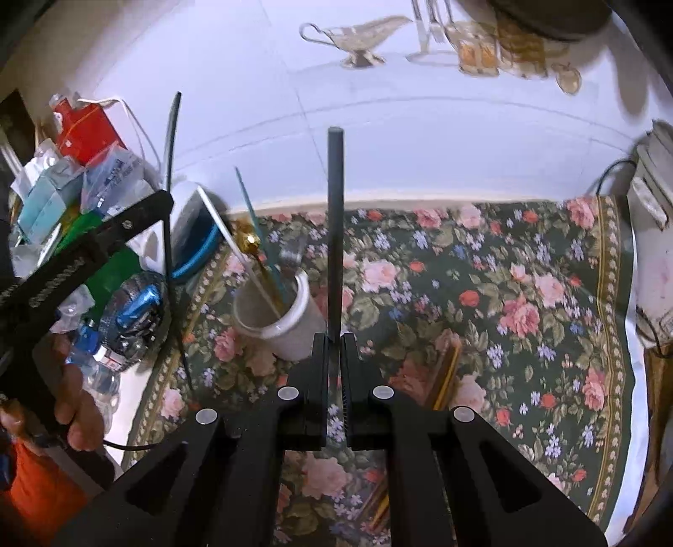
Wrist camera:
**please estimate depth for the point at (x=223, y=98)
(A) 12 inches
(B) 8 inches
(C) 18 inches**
A

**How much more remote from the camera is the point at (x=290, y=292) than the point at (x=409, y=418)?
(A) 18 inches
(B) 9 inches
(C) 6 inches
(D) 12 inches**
B

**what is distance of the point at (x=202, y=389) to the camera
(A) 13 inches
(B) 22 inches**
A

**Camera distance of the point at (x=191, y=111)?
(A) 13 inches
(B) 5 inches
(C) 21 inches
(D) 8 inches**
A

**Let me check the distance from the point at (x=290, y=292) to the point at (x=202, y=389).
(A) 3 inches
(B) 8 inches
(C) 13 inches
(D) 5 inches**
B

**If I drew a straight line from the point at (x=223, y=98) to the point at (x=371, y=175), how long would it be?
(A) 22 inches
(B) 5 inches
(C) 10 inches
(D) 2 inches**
C

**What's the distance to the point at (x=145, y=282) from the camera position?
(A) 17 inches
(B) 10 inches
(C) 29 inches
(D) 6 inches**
A

